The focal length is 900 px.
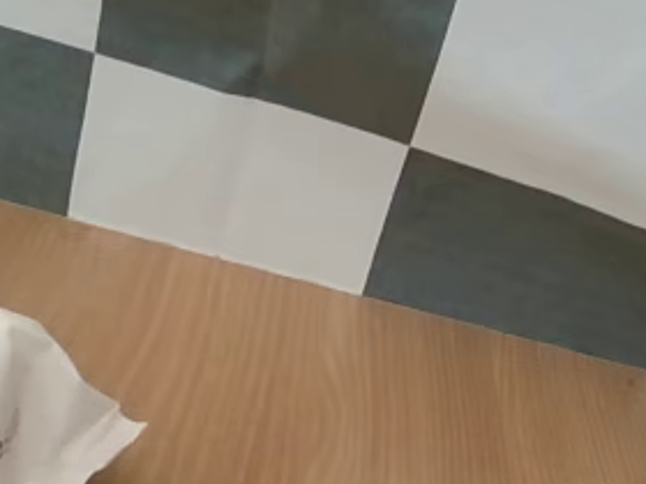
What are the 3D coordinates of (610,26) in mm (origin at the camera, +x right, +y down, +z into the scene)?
(118, -88, 378)

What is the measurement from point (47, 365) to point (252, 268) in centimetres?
20.9

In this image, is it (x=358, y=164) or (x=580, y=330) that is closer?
(x=358, y=164)

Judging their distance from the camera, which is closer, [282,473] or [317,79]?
[282,473]

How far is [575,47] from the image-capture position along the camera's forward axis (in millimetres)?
384

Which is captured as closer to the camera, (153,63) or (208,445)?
(208,445)

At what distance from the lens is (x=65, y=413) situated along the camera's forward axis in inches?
10.45

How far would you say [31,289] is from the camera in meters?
0.40

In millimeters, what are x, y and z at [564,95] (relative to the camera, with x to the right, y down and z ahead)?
(104, -63, 397)

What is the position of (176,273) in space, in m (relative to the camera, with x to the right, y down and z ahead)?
(-0.073, 0.016, 0.440)

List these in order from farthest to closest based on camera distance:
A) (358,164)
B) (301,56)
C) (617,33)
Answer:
(358,164) > (301,56) > (617,33)

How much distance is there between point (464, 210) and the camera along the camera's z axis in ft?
1.45

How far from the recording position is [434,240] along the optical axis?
1.486 ft

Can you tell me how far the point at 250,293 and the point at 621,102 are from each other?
19.1cm

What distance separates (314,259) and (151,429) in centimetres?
15.4

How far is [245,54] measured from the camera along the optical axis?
1.361 ft

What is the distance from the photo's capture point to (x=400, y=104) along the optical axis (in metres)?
0.41

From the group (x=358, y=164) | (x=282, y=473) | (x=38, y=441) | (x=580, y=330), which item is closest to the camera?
(x=38, y=441)

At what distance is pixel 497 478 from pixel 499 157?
14.7 cm

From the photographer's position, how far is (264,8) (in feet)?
1.30

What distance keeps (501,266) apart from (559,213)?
0.134 feet

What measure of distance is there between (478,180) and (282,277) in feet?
0.36

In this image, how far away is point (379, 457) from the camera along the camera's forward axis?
358mm
